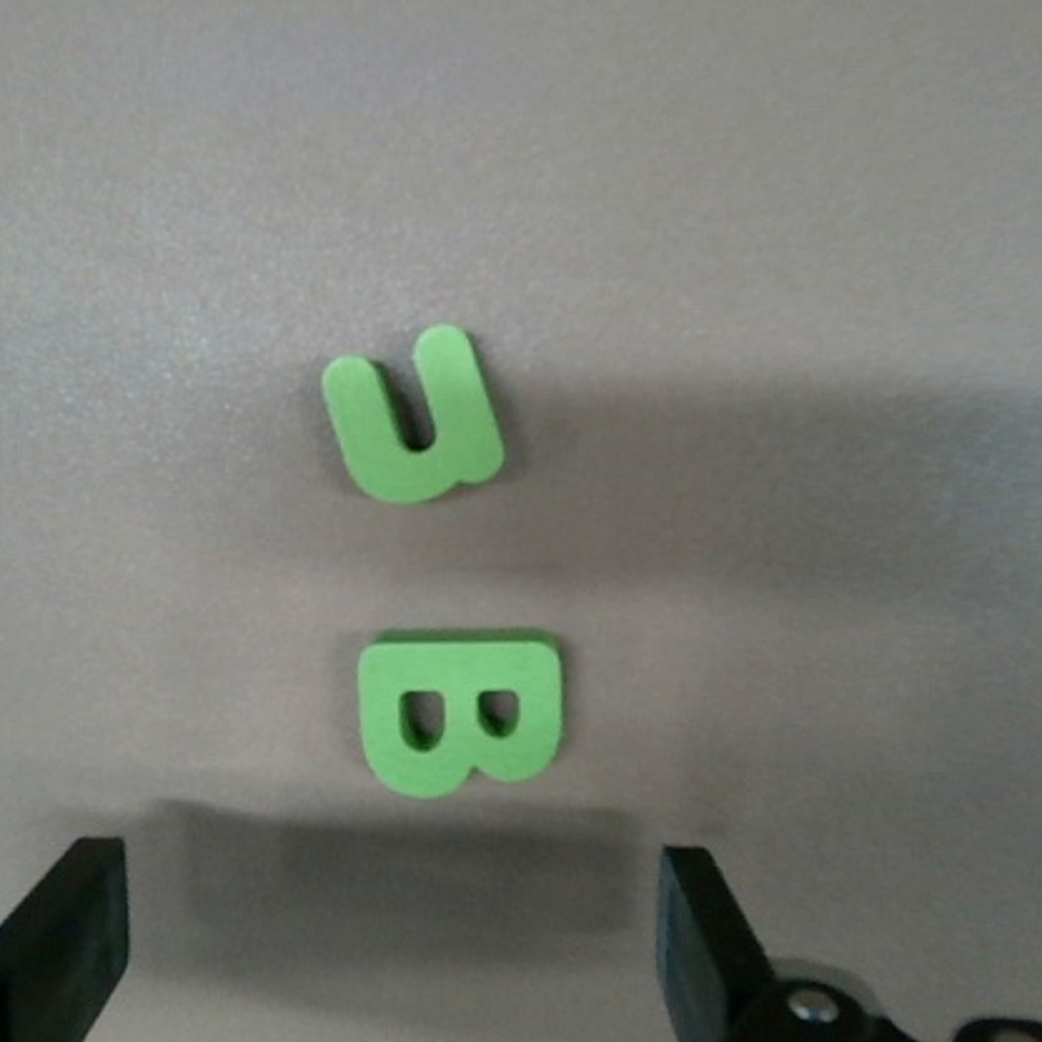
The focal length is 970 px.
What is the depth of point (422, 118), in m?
0.15
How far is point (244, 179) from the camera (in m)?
0.15
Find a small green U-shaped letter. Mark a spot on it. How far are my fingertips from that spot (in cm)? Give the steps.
Where the fingertips would meet: at (392, 896), depth ~ 16.4 cm
Small green U-shaped letter: at (464, 454), depth ~ 14.5 cm
Ahead = object depth - fingertip depth = 14.5 - 16.4 = -1.9 cm
Right of the fingertips ~ 1.2 cm
Down from the fingertips ~ -7.3 cm
Total distance = sqrt(ahead**2 + right**2 + down**2) = sqrt((-1.9)**2 + 1.2**2 + (-7.3)**2) = 7.6 cm
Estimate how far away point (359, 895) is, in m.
0.16
